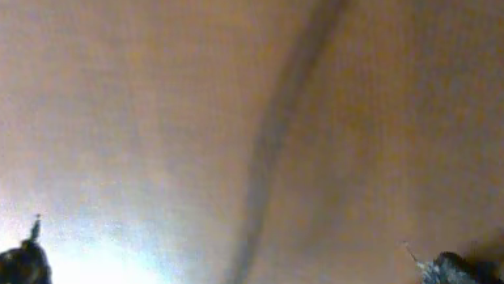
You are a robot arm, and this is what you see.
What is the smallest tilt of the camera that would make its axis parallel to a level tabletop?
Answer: 71°
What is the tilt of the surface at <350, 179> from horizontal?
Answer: 0°
